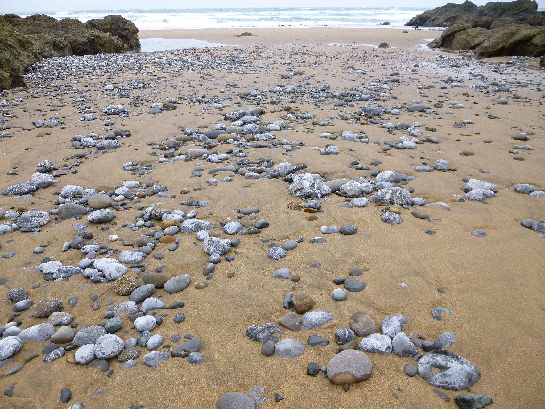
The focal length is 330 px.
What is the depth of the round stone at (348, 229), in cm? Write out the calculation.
Edges: (339, 229), (356, 229)
True size ≈ 15.8 cm
Size in the image = 356 - 339 = 17 px
Depth = focal length · true size / size in the image = 330 · 15.8 / 17 = 306.7 cm
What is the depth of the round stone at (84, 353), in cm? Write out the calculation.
Edges: (74, 356), (95, 356)
True size ≈ 12.5 cm
Size in the image = 95 - 74 = 21 px
Depth = focal length · true size / size in the image = 330 · 12.5 / 21 = 196.4 cm
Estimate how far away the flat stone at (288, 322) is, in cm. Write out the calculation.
Edges: (278, 321), (300, 321)
True size ≈ 13.8 cm
Size in the image = 300 - 278 = 22 px
Depth = focal length · true size / size in the image = 330 · 13.8 / 22 = 207.0 cm
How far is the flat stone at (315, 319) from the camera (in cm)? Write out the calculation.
Edges: (301, 324), (330, 313)
True size ≈ 20.0 cm
Size in the image = √((330 - 301)² + (324 - 313)²) = 31 px
Depth = focal length · true size / size in the image = 330 · 20.0 / 31 = 212.9 cm
